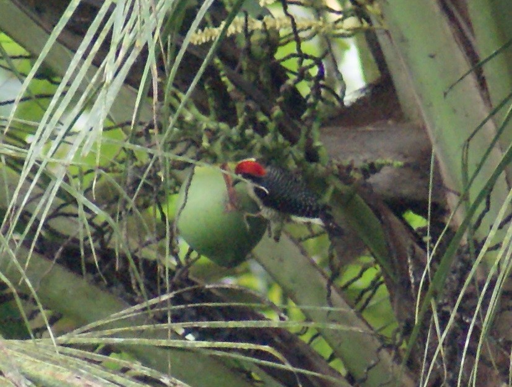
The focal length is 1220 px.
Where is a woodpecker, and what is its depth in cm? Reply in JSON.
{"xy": [284, 195], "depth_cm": 181.1}
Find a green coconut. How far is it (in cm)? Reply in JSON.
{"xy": [217, 217], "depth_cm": 175.7}
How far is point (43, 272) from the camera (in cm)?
177.9
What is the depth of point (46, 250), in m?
1.831
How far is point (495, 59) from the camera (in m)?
1.514
